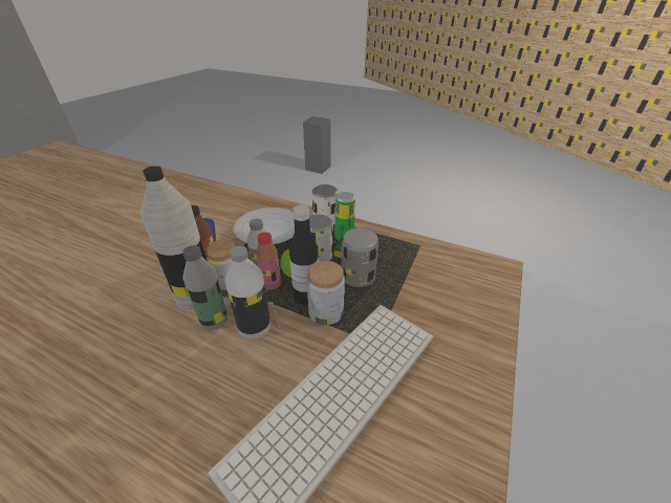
Distance, the jar at pixel (325, 292) to the bottle at pixel (170, 230) (mm)?
Answer:
309
Measured from the camera, is the jar at pixel (325, 292) farther than the keyboard at pixel (321, 414)? Return a boolean.
Answer:
True
What's the depth of pixel (295, 245) in this frame (mm)?
Answer:
670
Could you check which is nearer to the camera, pixel (295, 330) or pixel (615, 248)?
Answer:
pixel (295, 330)
Could you estimate how far the bottle at pixel (170, 230) is from the camera (mm)?
Answer:
618
In the actual world, pixel (139, 242) is how far from pixel (615, 248) (mm)?
Answer:
2363
Along the optical axis, what's the offset from pixel (215, 490) to pixel (593, 442) (mm)?
Answer:
624
Can you tell how far pixel (297, 367) is from the camera (mm)?
Answer:
636
